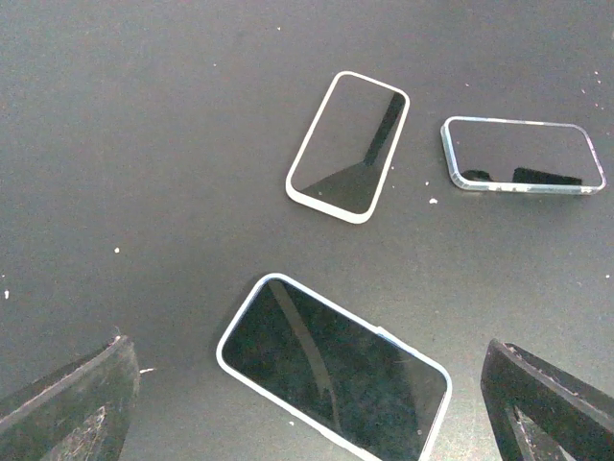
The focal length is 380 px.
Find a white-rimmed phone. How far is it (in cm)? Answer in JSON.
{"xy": [374, 396], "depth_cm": 24.8}
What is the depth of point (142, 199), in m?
0.296
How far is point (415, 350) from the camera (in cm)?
27.3
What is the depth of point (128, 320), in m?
0.259
